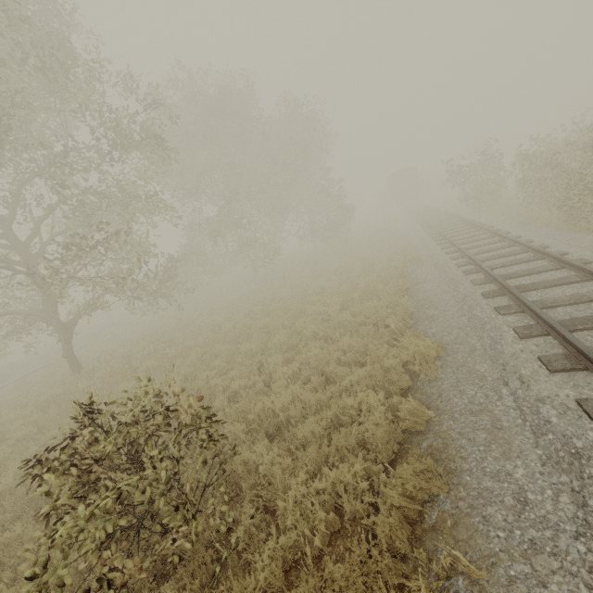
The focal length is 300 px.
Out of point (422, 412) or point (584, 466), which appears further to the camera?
point (422, 412)

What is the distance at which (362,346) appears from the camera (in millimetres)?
7090

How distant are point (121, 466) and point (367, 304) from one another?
810 centimetres

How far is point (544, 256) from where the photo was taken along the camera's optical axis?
8180 mm

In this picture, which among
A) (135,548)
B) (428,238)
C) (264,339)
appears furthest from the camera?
(428,238)

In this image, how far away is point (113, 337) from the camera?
17203 mm

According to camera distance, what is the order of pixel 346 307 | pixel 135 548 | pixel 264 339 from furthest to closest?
pixel 346 307 → pixel 264 339 → pixel 135 548

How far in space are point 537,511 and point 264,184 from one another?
888 inches

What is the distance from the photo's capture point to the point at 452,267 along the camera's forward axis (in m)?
10.0

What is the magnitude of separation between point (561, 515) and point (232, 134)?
2160 centimetres

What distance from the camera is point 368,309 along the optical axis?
368 inches

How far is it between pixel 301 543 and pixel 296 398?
265 centimetres

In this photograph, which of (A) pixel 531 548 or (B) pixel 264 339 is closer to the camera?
(A) pixel 531 548

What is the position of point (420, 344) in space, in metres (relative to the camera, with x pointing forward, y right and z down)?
(5.23, 2.18, 0.84)

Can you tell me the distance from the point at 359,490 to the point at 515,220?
15.9 metres

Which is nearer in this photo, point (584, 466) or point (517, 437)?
point (584, 466)

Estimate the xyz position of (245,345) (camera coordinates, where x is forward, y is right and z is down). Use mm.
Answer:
(9938, -1724, 1630)

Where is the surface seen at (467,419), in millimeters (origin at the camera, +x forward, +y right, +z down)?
(4086, 2356, 1692)

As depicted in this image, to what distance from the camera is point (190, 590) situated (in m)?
3.47

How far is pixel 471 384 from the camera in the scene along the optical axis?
15.4 ft

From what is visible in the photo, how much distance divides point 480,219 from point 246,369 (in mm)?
15994

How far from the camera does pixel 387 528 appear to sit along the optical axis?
317cm

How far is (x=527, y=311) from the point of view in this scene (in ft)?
18.9
